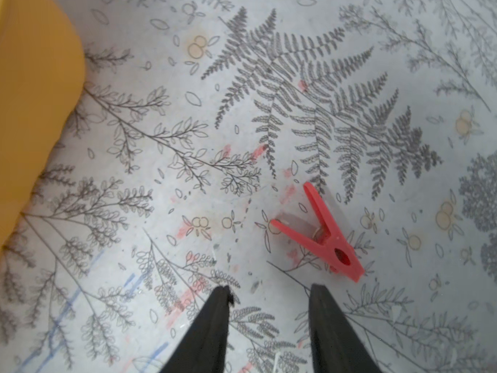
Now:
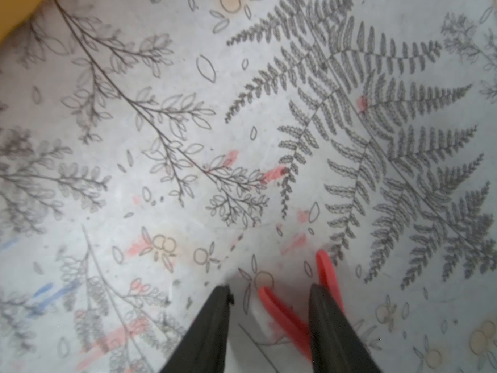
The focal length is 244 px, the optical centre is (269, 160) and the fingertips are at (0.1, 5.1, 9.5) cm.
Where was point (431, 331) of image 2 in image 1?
[406, 223]
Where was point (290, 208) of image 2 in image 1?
[277, 170]
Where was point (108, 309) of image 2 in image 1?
[176, 279]
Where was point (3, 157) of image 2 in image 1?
[80, 200]
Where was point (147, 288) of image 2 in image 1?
[198, 256]
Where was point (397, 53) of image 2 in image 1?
[315, 45]
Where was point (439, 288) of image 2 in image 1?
[400, 191]
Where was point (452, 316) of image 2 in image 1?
[417, 208]
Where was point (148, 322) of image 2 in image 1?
[205, 279]
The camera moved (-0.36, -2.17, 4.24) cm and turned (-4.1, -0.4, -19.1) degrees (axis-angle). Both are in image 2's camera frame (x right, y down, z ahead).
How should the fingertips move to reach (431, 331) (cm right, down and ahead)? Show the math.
Same point in image 1: (406, 223)
Lens distortion: small
With the camera's turn undone = (406, 223) rotated by (4.1, 0.4, 19.1) degrees = (380, 246)
Disparity in y = 246 - 331 = -85 px
Pixels from centre = 246 - 160 = 86 px
Depth = (focal length * move down - pixels from centre * move ahead) / disparity = (244 * (-2.17) - 86 * 4.24) / (-85) = (-529.48 - 364.64) / (-85) = -894.12 / (-85) = 10.5 cm
Right of the camera: about 7.0 cm
Down from the camera: about 6.9 cm
Offset = (right, down, depth) - fingertips = (7.0, 6.9, 10.5) - (0.1, 5.1, 9.5) = (6.9, 1.8, 1.0) cm
Between the fingers? no
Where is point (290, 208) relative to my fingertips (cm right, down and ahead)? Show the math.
Same point in image 1: (277, 170)
Lens distortion: small
With the camera's turn undone = (277, 170) rotated by (4.1, 0.4, 19.1) degrees = (278, 155)
Disparity in y = 155 - 208 = -53 px
Pixels from centre = 155 - 160 = -5 px
Depth = (focal length * move down - pixels from centre * move ahead) / disparity = (244 * (-2.17) - (-5) * 4.24) / (-53) = (-529.48 - (-21.2)) / (-53) = -508.28 / (-53) = 9.6 cm
Right of the camera = (x - centre x) * depth / focal length = (290 - 269) * 9.6 / 244 = 0.8 cm
Down from the camera = (y - centre y) * depth / focal length = (208 - 160) * 9.6 / 244 = 1.9 cm
Offset = (right, down, depth) - fingertips = (0.8, 1.9, 9.6) - (0.1, 5.1, 9.5) = (0.7, -3.2, 0.1) cm
Between the fingers? no
